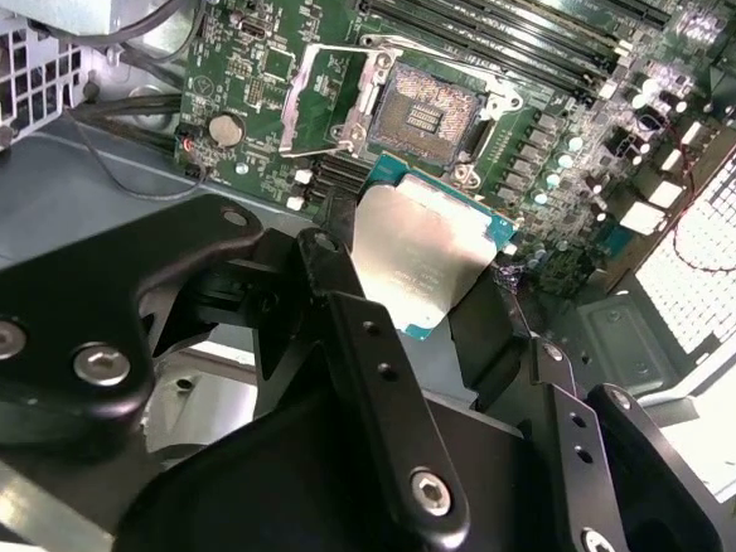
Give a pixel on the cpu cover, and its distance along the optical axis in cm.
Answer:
(322,97), 30.3 cm

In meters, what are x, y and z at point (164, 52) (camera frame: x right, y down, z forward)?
(-0.124, -0.137, 0.306)

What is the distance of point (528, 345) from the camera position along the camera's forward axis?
11.9 cm

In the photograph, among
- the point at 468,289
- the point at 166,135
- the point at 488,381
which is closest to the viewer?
the point at 488,381

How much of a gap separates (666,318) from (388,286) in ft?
0.713

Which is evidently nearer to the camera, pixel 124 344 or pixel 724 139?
pixel 124 344

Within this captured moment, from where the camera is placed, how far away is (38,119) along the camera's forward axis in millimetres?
278

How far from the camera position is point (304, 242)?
0.362 ft

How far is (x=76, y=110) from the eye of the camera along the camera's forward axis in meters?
0.311

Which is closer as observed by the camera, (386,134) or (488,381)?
(488,381)

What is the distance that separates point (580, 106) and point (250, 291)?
0.268 m

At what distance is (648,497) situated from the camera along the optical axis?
0.313 feet

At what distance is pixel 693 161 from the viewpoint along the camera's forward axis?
297 millimetres

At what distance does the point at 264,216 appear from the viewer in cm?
33.3

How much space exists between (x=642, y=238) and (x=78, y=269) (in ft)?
1.102

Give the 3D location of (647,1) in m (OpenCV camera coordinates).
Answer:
(0.149, -0.146, 0.261)

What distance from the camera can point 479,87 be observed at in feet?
0.959

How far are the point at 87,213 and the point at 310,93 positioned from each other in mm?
143
